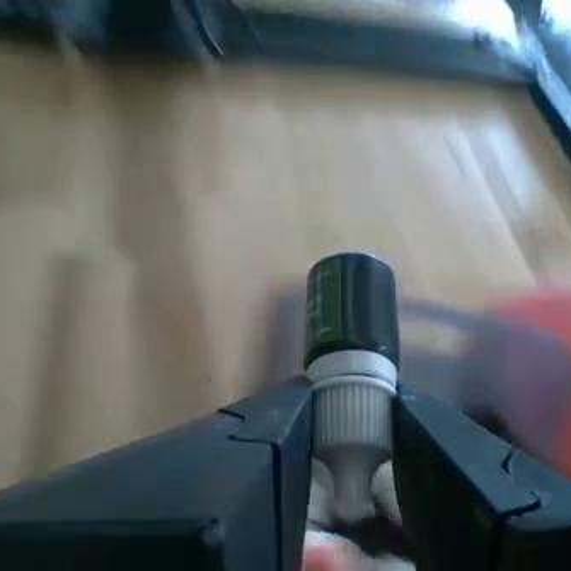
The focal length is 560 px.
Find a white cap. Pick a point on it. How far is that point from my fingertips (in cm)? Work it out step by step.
Where the fingertips would meet: at (355, 404), depth ≈ 10.9 cm
White cap: at (351, 415), depth ≈ 9.2 cm
Ahead = object depth - fingertip depth = 9.2 - 10.9 = -1.7 cm
Right of the fingertips ≈ -0.2 cm
Down from the fingertips ≈ -0.1 cm
Straight-line distance = √(ahead² + right² + down²) = √((-1.7)² + (-0.2)² + (-0.1)²) = 1.7 cm
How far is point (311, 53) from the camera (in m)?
0.493
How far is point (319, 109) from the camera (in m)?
0.467
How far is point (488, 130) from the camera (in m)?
0.502
